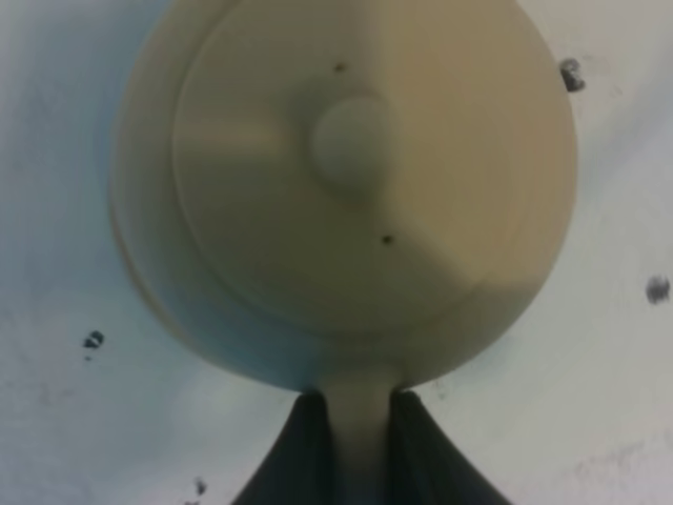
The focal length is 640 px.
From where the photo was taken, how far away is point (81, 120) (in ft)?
0.631

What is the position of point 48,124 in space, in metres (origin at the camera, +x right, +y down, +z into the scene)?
(-0.086, -0.038, 0.192)

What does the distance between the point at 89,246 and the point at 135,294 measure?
0.77 inches

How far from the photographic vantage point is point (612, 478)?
208 millimetres

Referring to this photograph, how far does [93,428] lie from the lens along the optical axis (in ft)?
0.658

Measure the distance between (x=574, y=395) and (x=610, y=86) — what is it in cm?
9.7

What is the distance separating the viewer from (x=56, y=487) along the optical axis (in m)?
0.202

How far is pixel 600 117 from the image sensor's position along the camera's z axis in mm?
199

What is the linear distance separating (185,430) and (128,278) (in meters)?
0.051

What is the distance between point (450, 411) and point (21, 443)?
134mm

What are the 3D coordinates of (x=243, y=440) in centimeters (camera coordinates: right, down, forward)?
(-2.9, 5.9, 20.2)

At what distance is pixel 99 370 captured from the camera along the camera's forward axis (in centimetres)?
19.9

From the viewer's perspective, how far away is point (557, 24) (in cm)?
19.6

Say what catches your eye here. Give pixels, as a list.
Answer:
- handle (363, 426)
- knobbed lid (352, 147)

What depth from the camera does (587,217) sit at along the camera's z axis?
0.201m
